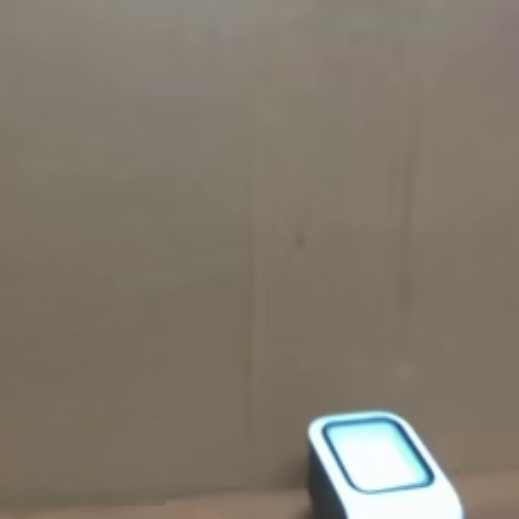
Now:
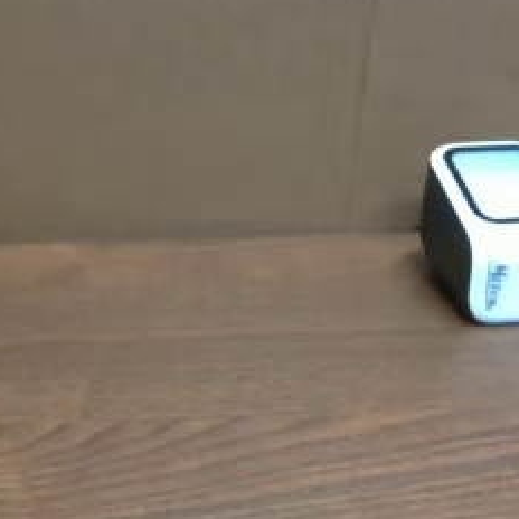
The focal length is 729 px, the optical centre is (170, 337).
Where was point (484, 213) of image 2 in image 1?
[357, 485]
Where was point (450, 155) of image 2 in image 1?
[326, 429]
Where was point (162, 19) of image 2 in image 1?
[72, 319]
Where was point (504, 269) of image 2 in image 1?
out of view
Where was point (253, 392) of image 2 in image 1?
out of view
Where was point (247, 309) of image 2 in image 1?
out of view
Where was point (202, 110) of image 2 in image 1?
[110, 392]
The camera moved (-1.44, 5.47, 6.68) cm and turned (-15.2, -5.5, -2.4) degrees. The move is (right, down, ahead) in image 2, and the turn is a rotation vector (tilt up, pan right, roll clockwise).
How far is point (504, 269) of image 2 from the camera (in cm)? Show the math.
In image 1: out of view, so can't triangulate
Depth ≈ 46.3 cm
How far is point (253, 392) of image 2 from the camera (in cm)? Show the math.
In image 1: out of view, so can't triangulate
Depth ≈ 42.3 cm
